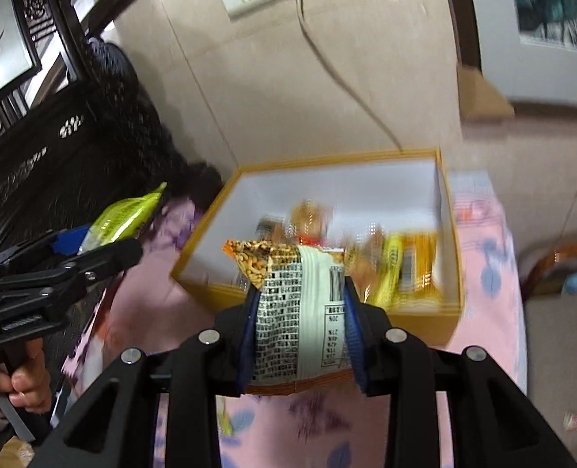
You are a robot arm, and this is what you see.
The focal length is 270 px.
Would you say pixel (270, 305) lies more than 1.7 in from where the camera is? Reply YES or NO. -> YES
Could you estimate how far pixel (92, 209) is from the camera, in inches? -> 18.7 in
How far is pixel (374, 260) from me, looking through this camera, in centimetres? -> 32.0 cm
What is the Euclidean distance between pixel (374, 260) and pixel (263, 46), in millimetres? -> 384 mm
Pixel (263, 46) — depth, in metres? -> 0.378 m
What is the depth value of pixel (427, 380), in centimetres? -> 5.8 cm
